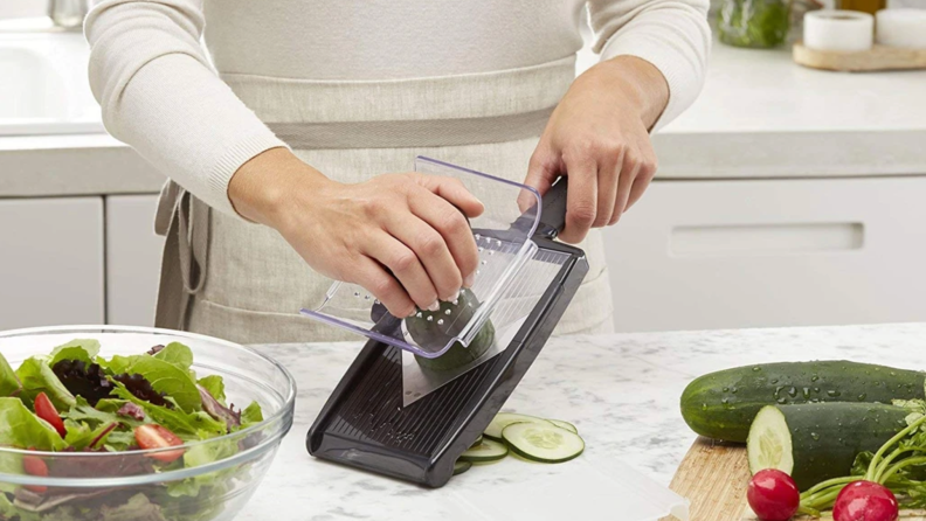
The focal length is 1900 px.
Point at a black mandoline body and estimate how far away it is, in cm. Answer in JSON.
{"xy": [449, 407], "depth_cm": 129.8}
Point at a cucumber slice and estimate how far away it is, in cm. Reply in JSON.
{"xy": [543, 442], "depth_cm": 130.2}
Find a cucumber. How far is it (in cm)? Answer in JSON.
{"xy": [787, 387], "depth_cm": 133.9}
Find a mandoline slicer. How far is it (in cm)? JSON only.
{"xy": [467, 391], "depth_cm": 130.2}
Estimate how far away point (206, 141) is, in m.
1.377
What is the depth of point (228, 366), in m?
1.280
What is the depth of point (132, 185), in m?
1.972
